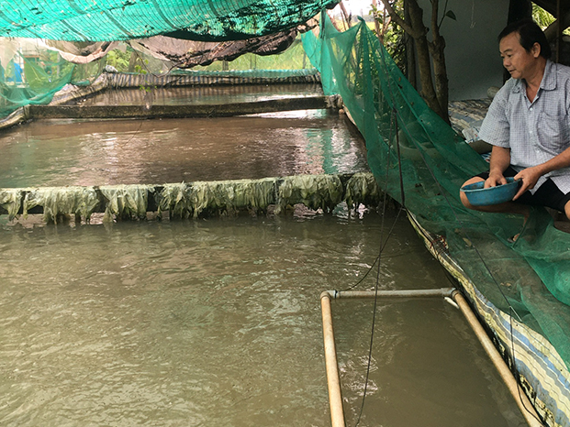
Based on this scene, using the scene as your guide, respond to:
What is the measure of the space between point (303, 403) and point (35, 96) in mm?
8790

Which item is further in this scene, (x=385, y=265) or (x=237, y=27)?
(x=237, y=27)

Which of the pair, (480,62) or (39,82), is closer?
(480,62)

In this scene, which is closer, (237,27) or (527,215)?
(527,215)

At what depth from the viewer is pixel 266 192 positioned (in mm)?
4701

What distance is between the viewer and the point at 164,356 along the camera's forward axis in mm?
2798

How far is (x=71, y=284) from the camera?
3640 millimetres

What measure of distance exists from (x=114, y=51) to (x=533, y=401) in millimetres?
13886

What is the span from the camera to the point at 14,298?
346 centimetres

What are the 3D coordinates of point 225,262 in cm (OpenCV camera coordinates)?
(-36, 30, 392)

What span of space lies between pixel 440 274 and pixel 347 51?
2602 mm

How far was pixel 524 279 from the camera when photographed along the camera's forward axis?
2330 mm

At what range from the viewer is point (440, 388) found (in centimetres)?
249

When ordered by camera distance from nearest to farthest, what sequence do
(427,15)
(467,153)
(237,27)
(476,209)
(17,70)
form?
(476,209) → (467,153) → (237,27) → (427,15) → (17,70)

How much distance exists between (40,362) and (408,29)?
3.70 meters

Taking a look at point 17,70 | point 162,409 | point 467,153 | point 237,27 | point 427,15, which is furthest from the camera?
point 17,70

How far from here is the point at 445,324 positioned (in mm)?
2993

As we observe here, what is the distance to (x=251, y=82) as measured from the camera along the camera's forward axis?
15.3 metres

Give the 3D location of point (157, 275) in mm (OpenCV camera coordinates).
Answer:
(-735, 356, 3751)

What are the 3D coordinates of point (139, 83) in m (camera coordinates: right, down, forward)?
(-3.32, -2.96, 14.69)

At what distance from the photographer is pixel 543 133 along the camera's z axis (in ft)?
9.30

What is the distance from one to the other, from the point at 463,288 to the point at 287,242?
1403 millimetres

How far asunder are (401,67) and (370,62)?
2.83m
